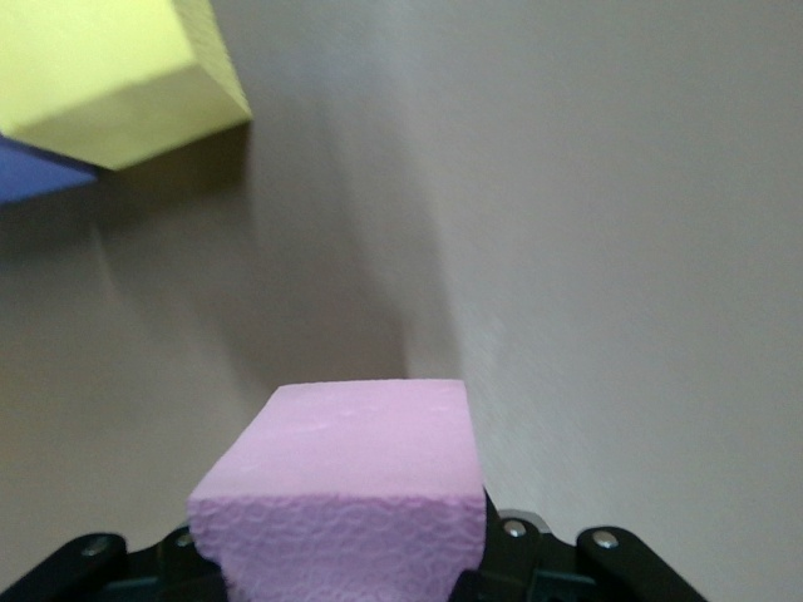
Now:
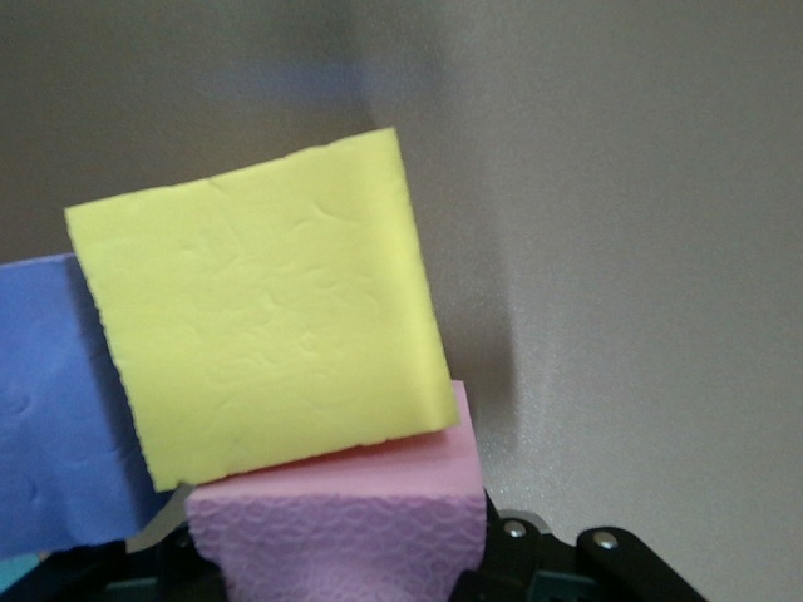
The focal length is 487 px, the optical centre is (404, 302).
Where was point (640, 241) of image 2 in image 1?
[394, 19]
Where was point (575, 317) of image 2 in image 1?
[351, 82]
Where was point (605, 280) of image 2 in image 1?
[371, 51]
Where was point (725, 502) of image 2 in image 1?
[494, 231]
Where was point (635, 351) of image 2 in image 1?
[402, 107]
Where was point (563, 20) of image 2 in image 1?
out of view
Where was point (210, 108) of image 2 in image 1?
out of view
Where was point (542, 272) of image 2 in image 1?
[322, 47]
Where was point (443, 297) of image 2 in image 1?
[248, 71]
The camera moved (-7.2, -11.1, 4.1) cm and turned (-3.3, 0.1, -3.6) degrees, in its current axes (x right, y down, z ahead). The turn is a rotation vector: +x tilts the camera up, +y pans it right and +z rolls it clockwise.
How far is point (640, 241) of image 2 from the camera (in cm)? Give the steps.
Same point in image 1: (394, 19)
Lens distortion: small
Corrected for the turn = (394, 19) rotated by (3.3, -0.1, 3.6) degrees = (412, -20)
Parallax in y = -20 − 241 = -261 px
Pixels from centre = -20 − 302 = -322 px
Depth = (focal length × move down − pixels from centre × move ahead) / parallax = (487 × (-11.1) − (-322) × 4.1) / (-261) = (-5405.7 − (-1320.2)) / (-261) = -4085.5 / (-261) = 15.7 cm
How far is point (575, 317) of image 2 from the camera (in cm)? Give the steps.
Same point in image 1: (351, 82)
Lens distortion: small
Corrected for the turn = (351, 82) rotated by (3.3, -0.1, 3.6) degrees = (364, 44)
Parallax in y = 44 − 317 = -273 px
Pixels from centre = 44 − 302 = -258 px
Depth = (focal length × move down − pixels from centre × move ahead) / parallax = (487 × (-11.1) − (-258) × 4.1) / (-273) = (-5405.7 − (-1057.8)) / (-273) = -4347.9 / (-273) = 15.9 cm
